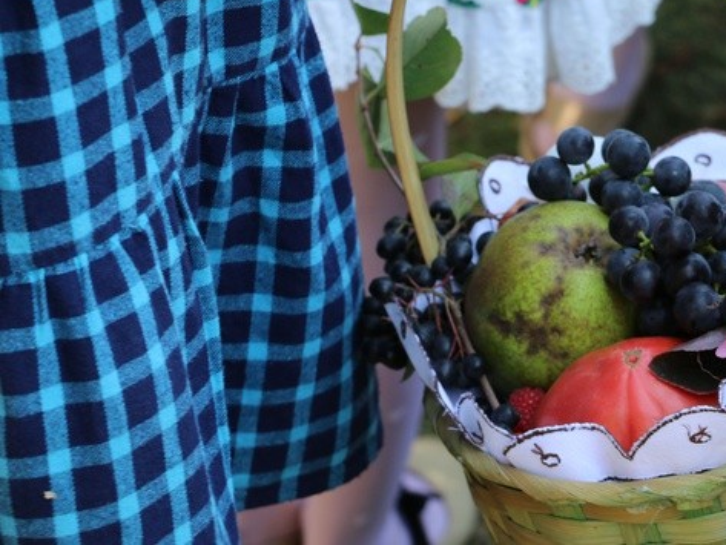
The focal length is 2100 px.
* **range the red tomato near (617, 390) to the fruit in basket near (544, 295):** 7.7 cm.
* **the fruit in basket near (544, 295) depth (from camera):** 103.9 cm.
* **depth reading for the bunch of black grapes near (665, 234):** 101.5 cm.
